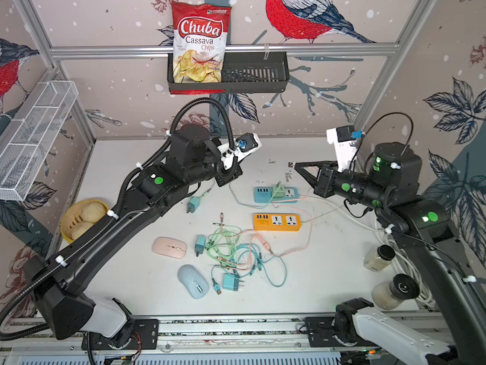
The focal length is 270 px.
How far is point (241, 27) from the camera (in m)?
0.92
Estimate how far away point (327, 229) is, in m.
0.95
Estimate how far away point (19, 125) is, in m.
0.77
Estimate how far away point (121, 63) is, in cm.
101.0
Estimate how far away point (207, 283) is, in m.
0.83
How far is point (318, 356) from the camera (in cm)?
71.5
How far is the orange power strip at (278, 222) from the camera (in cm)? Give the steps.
Endpoints: (253, 222), (302, 222)
Actual span ~ 16.8 cm
Span in the image = 302 - 253 = 49 px
Depth = focal length * actual span / span in the image = 270 * 16.8 / 49 = 92.6 cm
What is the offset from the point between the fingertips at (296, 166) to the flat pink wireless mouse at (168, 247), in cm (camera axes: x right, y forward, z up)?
-33.4, 24.2, -26.5
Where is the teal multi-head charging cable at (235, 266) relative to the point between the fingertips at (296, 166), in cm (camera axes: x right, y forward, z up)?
-12.2, 21.5, -31.6
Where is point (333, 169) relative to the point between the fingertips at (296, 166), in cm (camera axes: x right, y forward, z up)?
3.8, -10.7, -0.3
